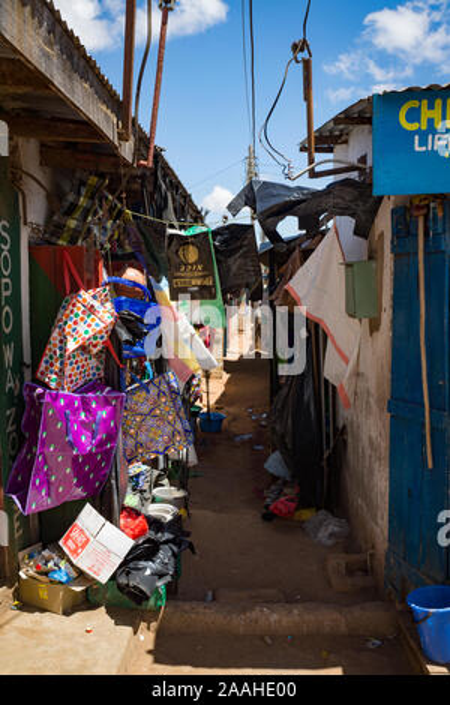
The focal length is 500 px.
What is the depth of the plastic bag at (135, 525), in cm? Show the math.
Endpoints: (134, 508), (134, 540)
Real span ~ 30.1 cm
Span in the image = 540 - 508 = 32 px
Distance from the camera = focal length * real span / span in the image = 500 * 30.1 / 32 = 470.3 cm
